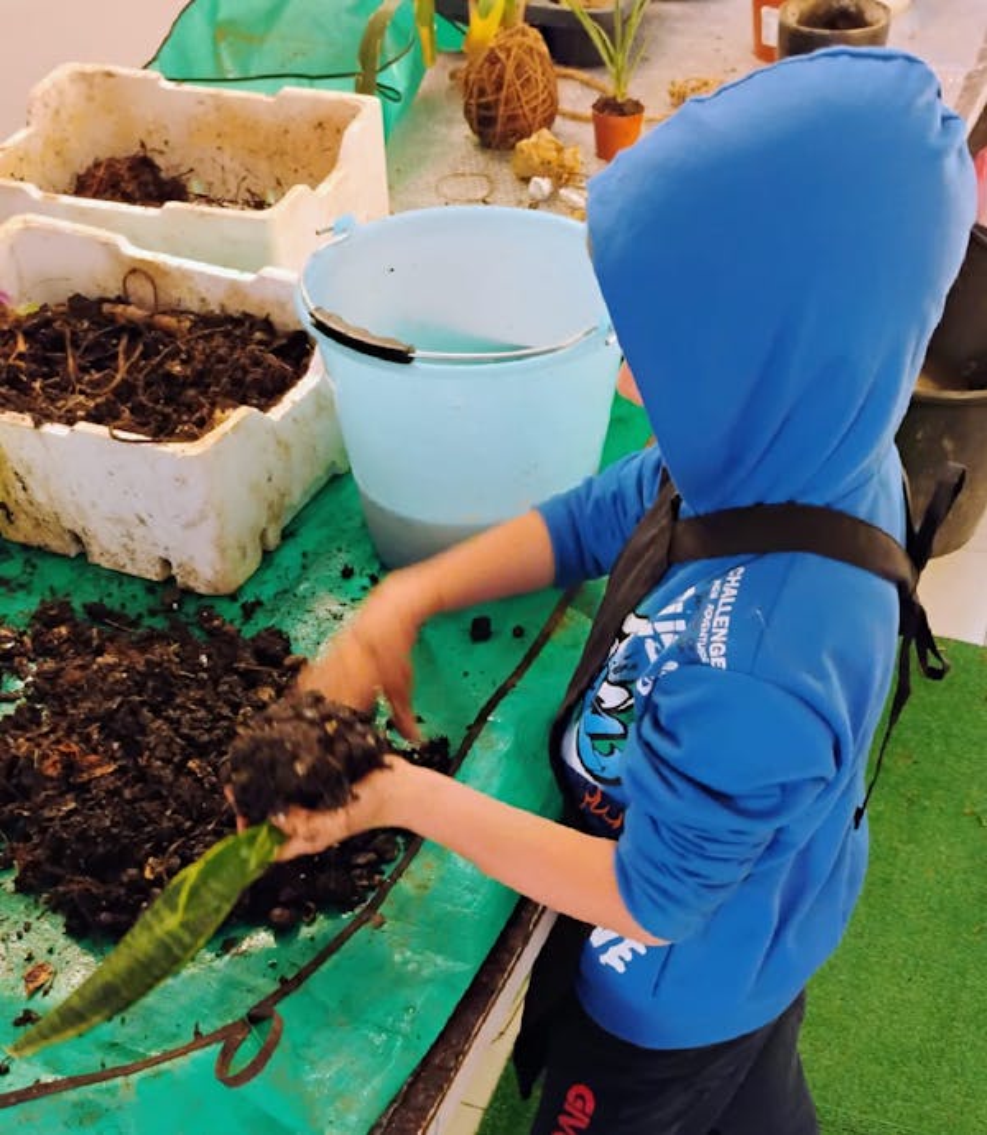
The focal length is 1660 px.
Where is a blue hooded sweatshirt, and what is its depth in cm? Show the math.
Pixel: (755, 410)
Opposite edges: (690, 1043), (813, 56)
Span in pixels = √((813 − 690)² + (1043 − 56)²) = 995 px
Real span ≈ 64.8 cm
Distance = focal length × real span / span in pixels = 1660 × 64.8 / 995 = 108.1 cm
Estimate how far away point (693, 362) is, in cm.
107.0
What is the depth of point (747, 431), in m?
1.086
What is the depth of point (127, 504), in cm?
147.1
